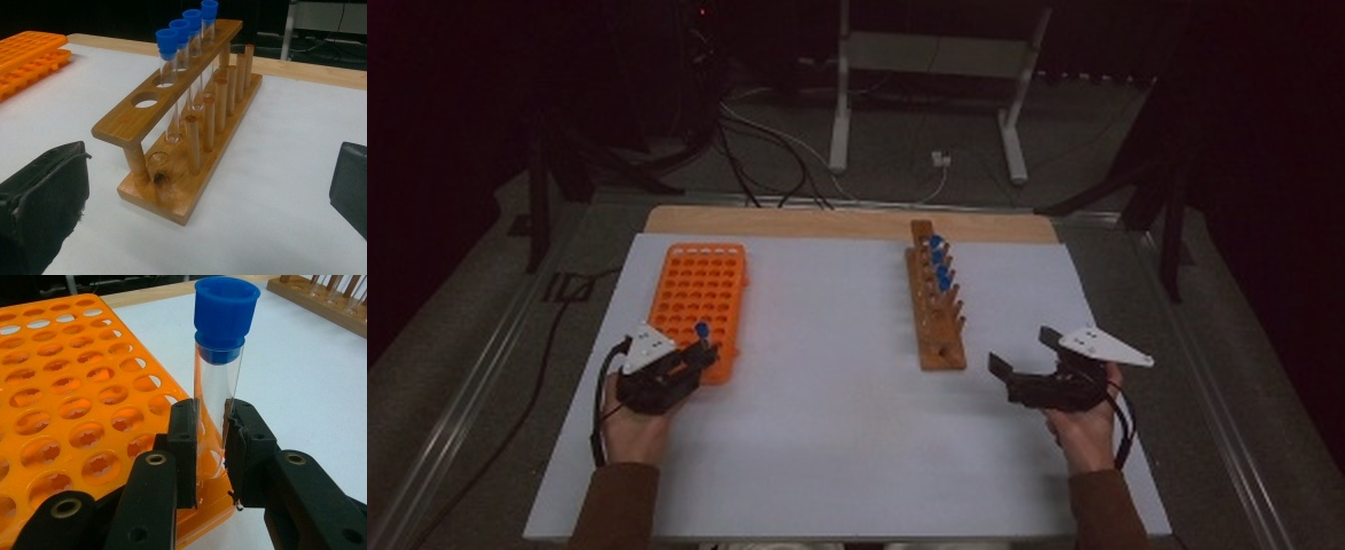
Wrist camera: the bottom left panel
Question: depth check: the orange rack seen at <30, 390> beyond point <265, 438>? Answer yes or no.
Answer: yes

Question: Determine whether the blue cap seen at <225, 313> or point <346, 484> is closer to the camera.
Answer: The blue cap seen at <225, 313> is nearer the lens.

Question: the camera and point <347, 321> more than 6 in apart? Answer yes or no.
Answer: yes

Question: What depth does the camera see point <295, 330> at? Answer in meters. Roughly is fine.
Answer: It's 0.32 m away.

